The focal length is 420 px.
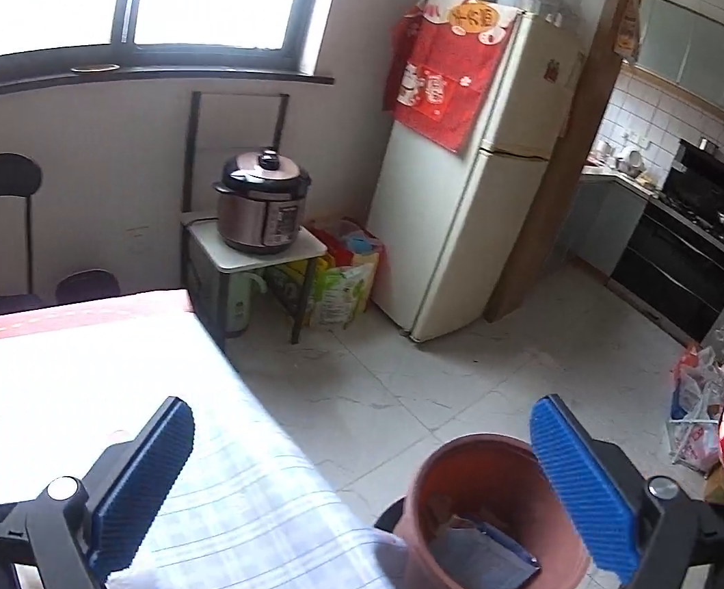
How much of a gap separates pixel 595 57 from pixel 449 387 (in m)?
1.501

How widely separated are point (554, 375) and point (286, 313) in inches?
50.08

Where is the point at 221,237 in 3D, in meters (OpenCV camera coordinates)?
(-0.444, -0.181, 1.278)

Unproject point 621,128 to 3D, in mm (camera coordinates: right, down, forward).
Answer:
(2197, -1386, 2868)

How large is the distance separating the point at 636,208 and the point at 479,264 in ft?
5.870

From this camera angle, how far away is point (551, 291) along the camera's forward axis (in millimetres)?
2548

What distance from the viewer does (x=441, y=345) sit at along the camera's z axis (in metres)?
1.817

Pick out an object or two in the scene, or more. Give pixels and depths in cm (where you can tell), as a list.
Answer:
- cream fridge (473, 215): 144.6 cm
- pot (473, 441): 51.5 cm
- pressure cooker (261, 202): 113.7 cm
- blue-grey packet (483, 557): 46.1 cm
- black stool (5, 177)

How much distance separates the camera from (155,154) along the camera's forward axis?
3.923 ft

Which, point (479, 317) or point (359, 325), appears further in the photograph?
point (479, 317)

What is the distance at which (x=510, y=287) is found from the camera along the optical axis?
77.79 inches

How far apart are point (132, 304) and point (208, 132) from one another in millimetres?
947

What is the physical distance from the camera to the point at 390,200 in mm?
1691

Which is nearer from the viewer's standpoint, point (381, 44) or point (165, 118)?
point (165, 118)

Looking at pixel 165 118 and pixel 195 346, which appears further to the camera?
pixel 165 118

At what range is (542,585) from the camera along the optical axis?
42.0cm

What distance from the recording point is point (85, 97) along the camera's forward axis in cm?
92.2

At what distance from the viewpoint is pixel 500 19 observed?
3.626 feet
